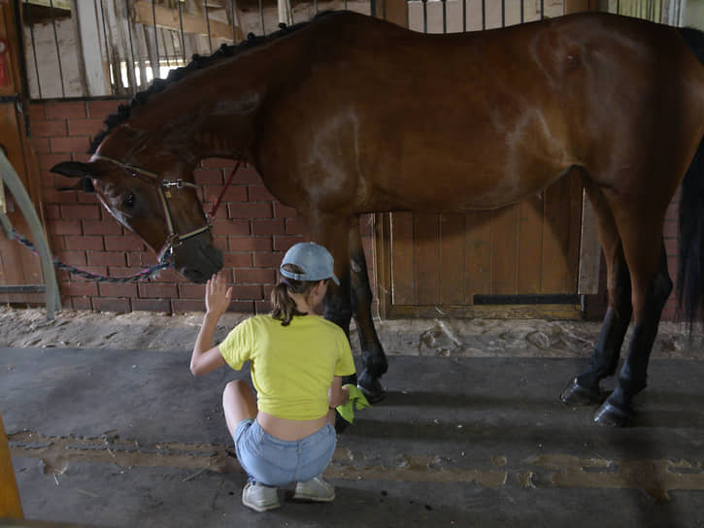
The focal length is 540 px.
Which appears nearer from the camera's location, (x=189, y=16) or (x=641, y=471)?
(x=641, y=471)

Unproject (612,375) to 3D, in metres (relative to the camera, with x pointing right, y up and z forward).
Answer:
(1.30, -0.56, 2.66)

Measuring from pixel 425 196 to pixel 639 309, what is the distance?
3.54 feet

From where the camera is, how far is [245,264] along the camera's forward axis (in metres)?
3.91

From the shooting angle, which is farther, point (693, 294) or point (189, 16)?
point (189, 16)

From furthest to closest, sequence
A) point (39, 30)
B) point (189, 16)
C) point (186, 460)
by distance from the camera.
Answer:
point (39, 30)
point (189, 16)
point (186, 460)

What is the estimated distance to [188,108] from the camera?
7.83ft

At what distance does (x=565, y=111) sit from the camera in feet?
7.46

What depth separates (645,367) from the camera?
242 cm

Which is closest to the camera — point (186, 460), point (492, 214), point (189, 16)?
point (186, 460)

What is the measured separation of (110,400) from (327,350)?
1640 millimetres

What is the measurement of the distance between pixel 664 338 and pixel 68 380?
3467 mm

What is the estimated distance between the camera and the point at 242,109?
2423 mm

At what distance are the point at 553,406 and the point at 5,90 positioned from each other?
4.06m

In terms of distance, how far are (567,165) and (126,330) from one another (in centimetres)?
302

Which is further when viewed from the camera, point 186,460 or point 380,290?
point 380,290

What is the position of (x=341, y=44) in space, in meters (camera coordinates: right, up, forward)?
(-0.05, 0.98, 2.42)

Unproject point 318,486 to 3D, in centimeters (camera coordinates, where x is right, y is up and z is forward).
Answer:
(-12, -79, 192)

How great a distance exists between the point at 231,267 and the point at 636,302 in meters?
2.65

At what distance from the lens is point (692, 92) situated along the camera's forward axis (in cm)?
220

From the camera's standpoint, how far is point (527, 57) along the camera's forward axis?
2311 millimetres

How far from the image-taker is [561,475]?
2.03m

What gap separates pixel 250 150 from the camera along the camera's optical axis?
2.54 meters
